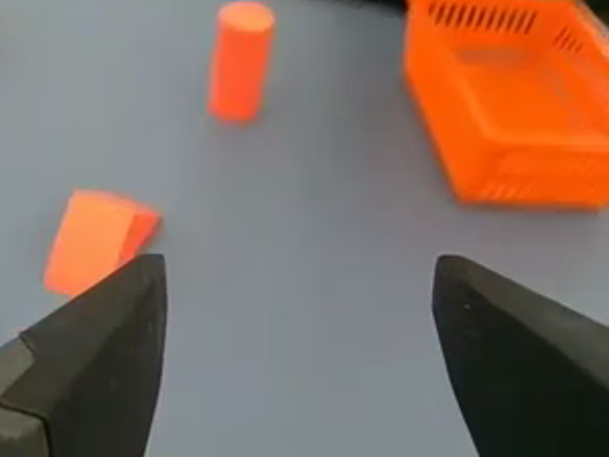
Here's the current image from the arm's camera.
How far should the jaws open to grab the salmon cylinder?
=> Approx. 1.1 inches
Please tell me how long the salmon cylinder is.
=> Approx. 2.7 inches
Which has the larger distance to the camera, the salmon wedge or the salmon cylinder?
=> The salmon cylinder
